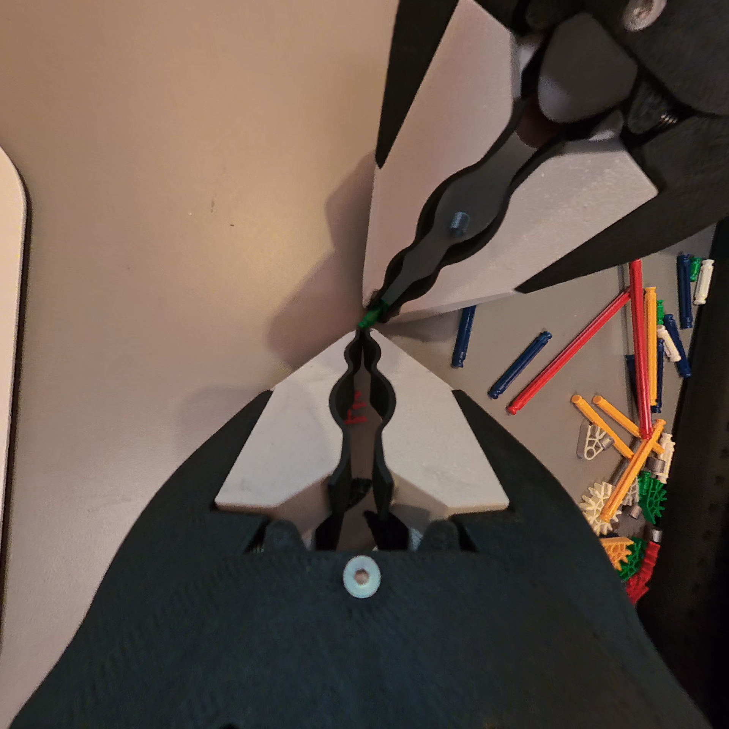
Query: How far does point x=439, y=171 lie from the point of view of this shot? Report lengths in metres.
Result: 0.090 m.
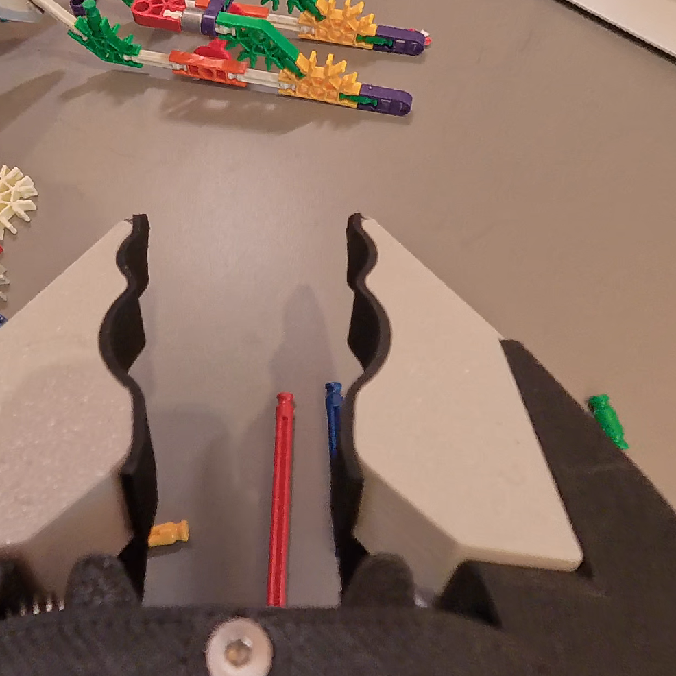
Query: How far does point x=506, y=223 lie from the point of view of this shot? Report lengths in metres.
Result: 0.233 m.
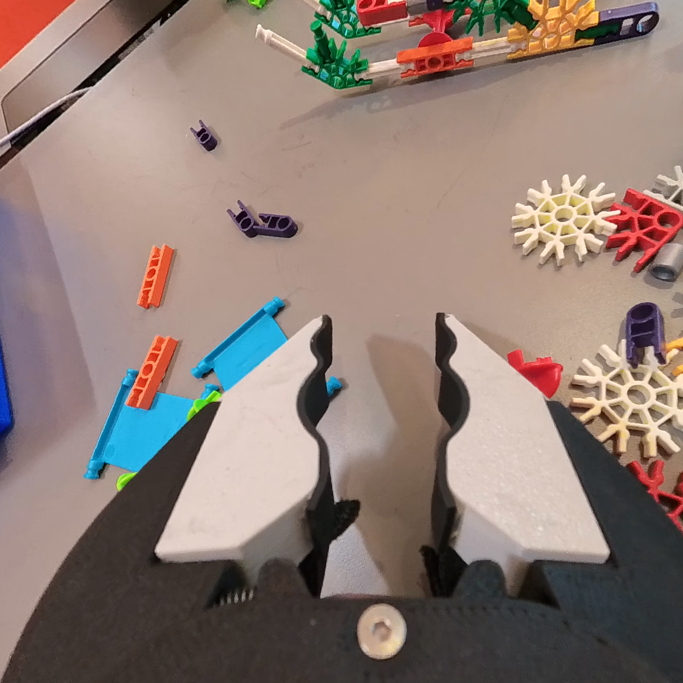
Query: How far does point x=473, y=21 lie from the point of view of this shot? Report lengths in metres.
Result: 0.176 m.
